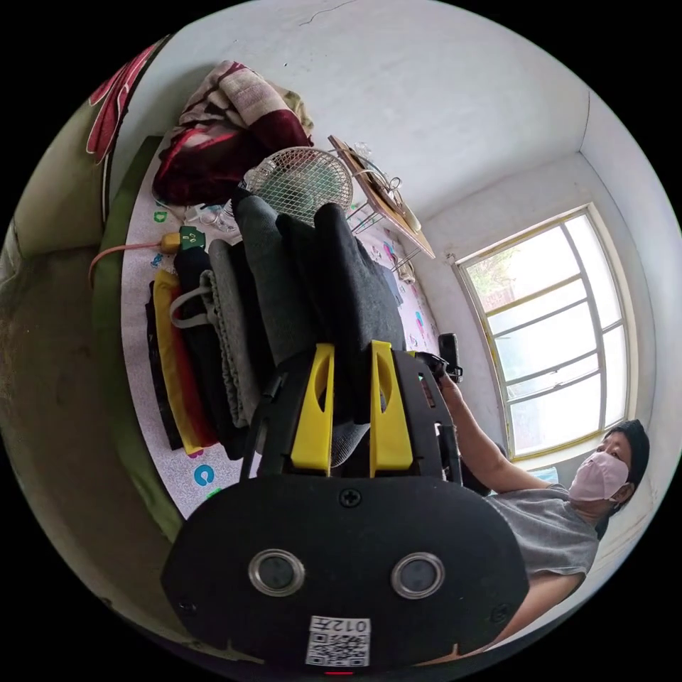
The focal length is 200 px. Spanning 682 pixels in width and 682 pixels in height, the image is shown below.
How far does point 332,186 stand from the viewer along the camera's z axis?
0.509 m

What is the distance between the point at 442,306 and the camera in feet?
8.338

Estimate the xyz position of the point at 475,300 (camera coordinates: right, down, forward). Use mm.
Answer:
(1837, -637, 2379)

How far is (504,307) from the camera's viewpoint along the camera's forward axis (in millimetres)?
2206

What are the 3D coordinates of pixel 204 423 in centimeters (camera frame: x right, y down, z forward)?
(-34.1, 19.2, 40.3)

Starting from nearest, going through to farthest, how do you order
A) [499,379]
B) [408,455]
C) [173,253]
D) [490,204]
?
[408,455] < [173,253] < [490,204] < [499,379]

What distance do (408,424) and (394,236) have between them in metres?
2.921

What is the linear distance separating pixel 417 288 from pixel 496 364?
158.9 centimetres

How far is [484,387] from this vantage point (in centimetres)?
237.8

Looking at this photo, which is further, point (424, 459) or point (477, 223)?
point (477, 223)

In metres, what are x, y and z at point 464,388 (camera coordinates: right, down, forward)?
(1.762, 0.608, 2.546)

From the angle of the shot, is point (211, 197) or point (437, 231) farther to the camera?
point (437, 231)

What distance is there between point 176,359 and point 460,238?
117.38 inches

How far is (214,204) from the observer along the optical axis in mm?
566

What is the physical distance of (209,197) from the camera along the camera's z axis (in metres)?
0.537

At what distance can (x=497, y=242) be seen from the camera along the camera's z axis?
6.115 ft

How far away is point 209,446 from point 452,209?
322.3 cm

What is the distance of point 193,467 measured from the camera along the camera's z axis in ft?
1.197

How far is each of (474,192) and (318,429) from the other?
10.243 feet

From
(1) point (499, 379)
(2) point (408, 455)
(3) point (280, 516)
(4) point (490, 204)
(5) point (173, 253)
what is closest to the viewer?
(3) point (280, 516)

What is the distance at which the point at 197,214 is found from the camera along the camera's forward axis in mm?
506

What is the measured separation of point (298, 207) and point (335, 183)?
0.142 meters

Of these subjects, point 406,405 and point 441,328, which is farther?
point 441,328
